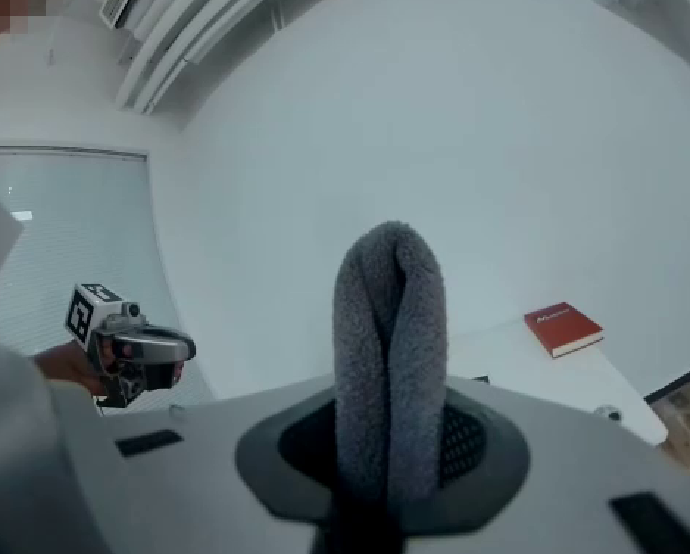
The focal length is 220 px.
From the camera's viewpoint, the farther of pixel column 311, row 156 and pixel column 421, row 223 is pixel column 311, row 156.
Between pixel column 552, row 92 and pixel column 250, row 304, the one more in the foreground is pixel column 552, row 92.
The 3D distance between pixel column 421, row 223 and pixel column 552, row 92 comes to 29.2 inches.
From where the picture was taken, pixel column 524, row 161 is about 21.7 inches away.
